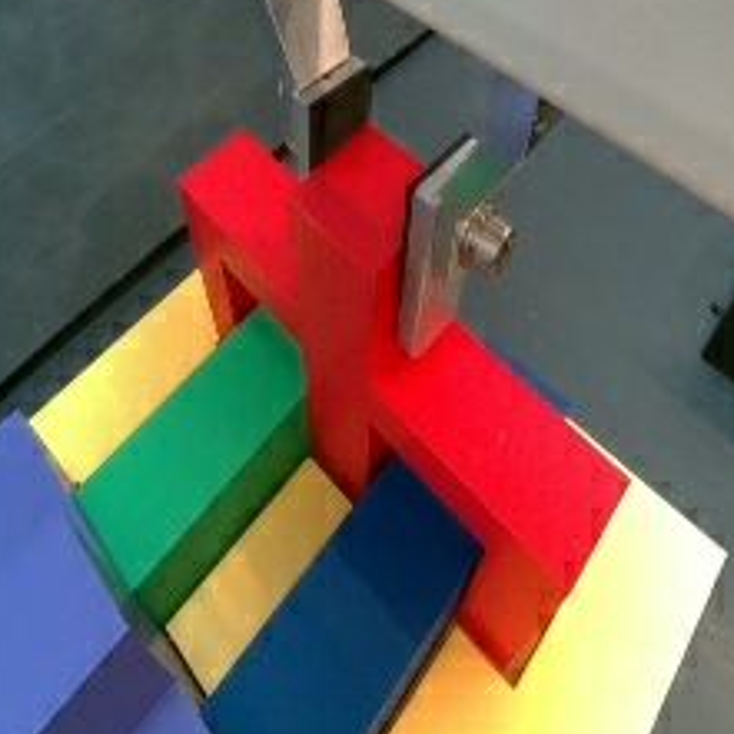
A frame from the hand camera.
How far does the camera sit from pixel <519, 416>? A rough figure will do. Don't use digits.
fourteen centimetres
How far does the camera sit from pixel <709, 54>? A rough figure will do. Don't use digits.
five centimetres
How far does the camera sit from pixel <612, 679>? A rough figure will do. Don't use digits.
seventeen centimetres
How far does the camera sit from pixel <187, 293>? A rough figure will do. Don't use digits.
twenty-four centimetres
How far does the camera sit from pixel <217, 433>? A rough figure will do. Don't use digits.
eighteen centimetres
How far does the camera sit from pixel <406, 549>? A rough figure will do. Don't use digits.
sixteen centimetres
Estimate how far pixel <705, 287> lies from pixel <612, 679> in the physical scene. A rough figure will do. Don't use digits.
twenty-two centimetres
